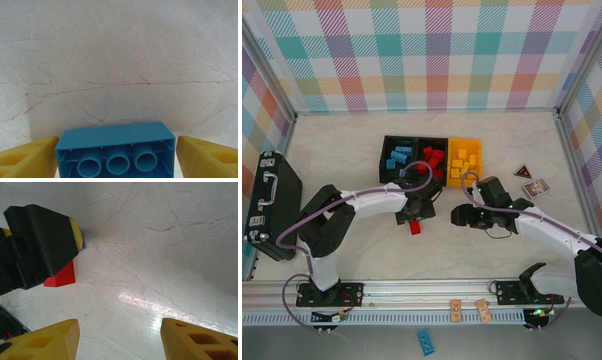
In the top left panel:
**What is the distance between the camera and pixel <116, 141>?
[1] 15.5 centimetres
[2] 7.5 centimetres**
[2]

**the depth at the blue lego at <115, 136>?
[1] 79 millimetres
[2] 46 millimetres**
[1]

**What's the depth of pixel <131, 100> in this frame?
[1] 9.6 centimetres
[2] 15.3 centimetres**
[1]

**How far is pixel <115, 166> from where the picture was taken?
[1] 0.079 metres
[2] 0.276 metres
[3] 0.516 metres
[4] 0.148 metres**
[1]

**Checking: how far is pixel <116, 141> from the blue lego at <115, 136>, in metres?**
0.004 metres.

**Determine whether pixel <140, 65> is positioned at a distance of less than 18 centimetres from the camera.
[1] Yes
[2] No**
[1]

